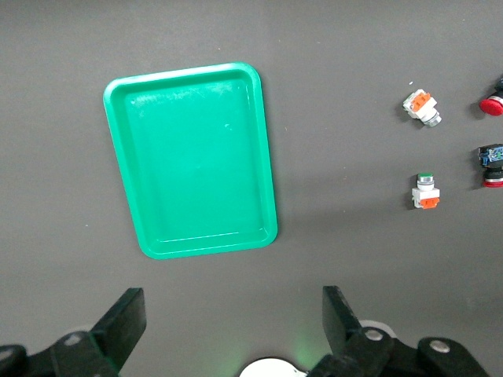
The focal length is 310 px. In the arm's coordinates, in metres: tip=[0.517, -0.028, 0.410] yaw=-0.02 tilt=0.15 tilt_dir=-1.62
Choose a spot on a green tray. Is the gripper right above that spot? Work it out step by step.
Green tray: at (187, 127)
Spot straight below the gripper: (248, 172)
Gap right in the picture ≈ -0.107 m
Gap up in the picture ≈ 0.084 m
Picture right, in the arm's axes = (cos(yaw), sin(yaw)) = (cos(-0.02), sin(-0.02)) = (1.000, -0.020)
Picture up, in the arm's axes = (-sin(yaw), cos(yaw)) = (0.020, 1.000)
Move = gap right × picture right + gap up × picture up = -0.107 × (1.000, -0.020) + 0.084 × (0.020, 1.000) = (-0.105, 0.086) m
Goal = tip + move = (0.517, -0.028) + (-0.105, 0.086) = (0.412, 0.058) m
Length of the move = √((-0.105)² + 0.086²) = 0.136 m
Lined up (within 0.02 m)? 0.136 ≥ 0.02, so no
